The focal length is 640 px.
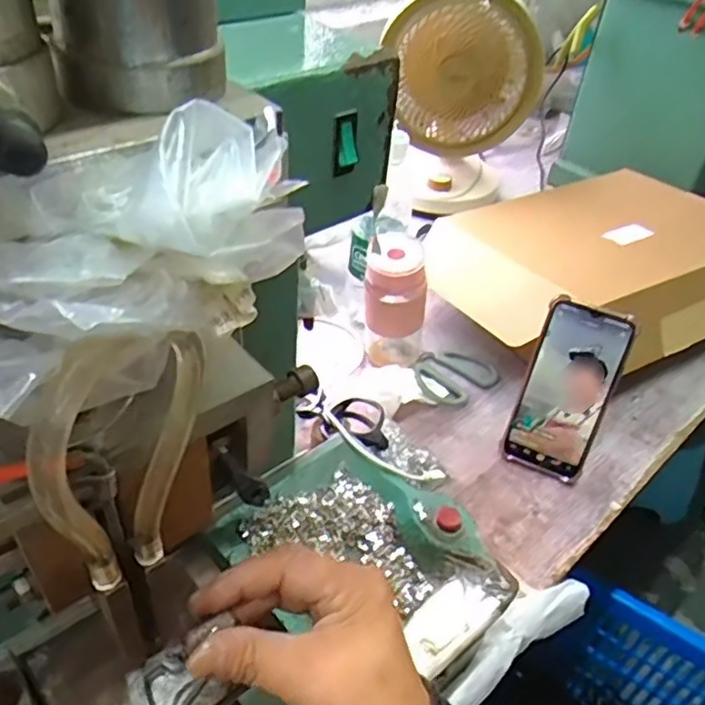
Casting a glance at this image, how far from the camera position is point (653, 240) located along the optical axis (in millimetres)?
1014

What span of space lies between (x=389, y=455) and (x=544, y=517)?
0.155m

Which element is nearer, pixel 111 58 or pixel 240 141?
pixel 240 141

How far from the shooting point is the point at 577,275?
1.190 meters

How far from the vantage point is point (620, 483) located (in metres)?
0.628

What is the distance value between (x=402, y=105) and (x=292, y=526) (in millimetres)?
701

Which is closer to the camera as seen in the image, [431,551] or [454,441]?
[431,551]

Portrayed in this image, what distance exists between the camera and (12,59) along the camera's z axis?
125 mm

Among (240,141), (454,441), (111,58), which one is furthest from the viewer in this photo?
(454,441)

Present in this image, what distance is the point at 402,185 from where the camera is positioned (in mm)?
984

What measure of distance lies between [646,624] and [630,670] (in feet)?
0.375

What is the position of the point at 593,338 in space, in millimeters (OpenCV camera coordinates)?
(221, -13, 582)

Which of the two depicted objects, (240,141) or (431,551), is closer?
(240,141)

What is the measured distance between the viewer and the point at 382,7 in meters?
1.163

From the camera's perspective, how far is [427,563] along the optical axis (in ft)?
1.540

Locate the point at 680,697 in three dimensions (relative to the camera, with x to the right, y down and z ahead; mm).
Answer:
(477, 501, 924)

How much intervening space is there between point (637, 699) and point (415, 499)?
0.741 metres

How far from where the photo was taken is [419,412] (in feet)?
2.200

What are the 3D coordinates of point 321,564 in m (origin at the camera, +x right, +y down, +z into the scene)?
(-0.013, 0.091, 0.272)

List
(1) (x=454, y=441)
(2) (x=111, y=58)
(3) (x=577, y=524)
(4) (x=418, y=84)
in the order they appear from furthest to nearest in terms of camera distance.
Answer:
(4) (x=418, y=84) > (1) (x=454, y=441) > (3) (x=577, y=524) > (2) (x=111, y=58)

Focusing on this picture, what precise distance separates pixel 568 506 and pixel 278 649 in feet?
1.364

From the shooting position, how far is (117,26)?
144 mm

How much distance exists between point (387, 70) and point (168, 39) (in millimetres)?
173
